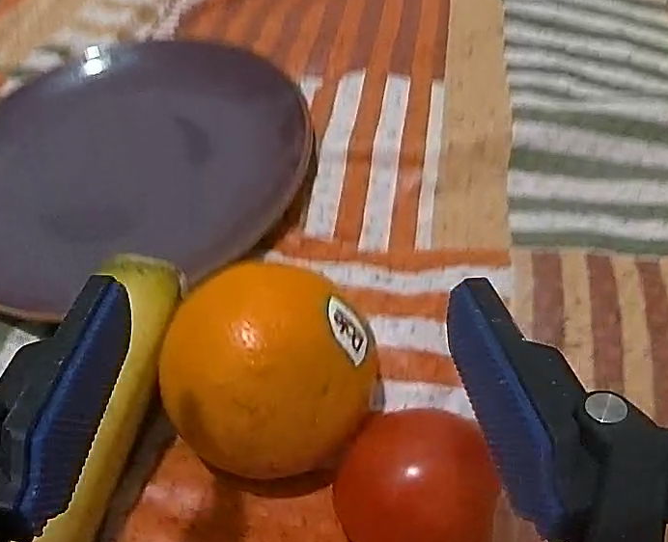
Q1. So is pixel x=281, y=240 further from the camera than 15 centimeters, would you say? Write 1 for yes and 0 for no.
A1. 1

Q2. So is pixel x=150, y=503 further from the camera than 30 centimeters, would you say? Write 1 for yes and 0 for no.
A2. 0

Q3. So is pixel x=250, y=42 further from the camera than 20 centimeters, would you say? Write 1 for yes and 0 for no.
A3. 1

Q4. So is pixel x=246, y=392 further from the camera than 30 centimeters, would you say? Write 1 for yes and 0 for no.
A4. 0

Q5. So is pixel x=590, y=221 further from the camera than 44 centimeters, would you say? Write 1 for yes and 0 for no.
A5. 0

